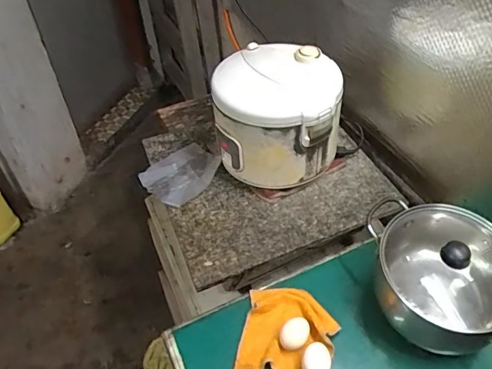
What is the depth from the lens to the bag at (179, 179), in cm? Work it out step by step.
Opposite edges: (151, 193), (218, 155)
Actual span parallel to the image plane ≈ 17.2 cm
Span in the image = √((218 - 151)² + (193 - 155)²) = 77 px
Focal length ≈ 440 px
Distance = focal length · actual span / span in the image = 440 · 17.2 / 77 = 98.3 cm
